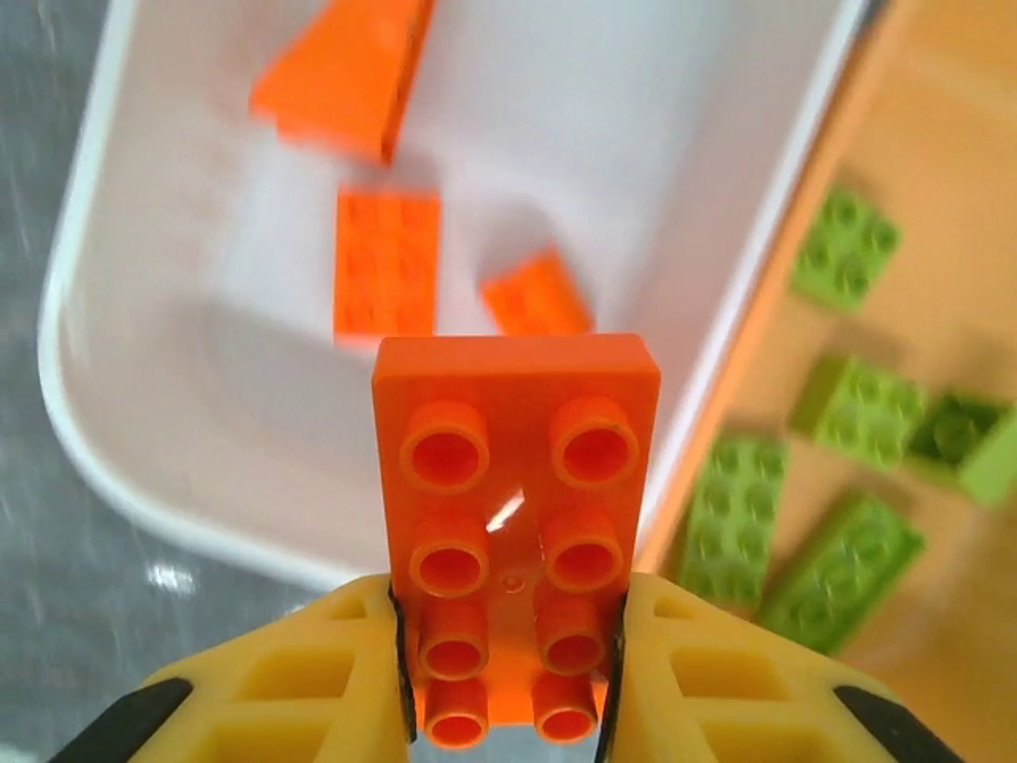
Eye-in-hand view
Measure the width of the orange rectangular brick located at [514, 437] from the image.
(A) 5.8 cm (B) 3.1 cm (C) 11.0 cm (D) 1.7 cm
(B) 3.1 cm
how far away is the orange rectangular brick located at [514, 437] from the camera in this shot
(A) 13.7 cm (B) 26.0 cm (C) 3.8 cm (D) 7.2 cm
(D) 7.2 cm
